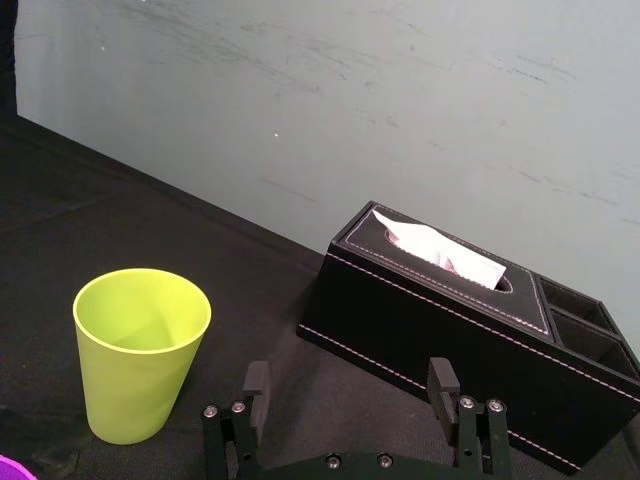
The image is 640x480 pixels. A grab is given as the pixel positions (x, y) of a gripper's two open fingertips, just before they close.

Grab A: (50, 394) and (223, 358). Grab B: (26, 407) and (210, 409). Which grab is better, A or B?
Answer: A

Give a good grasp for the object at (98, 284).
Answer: [[47, 345], [222, 348]]

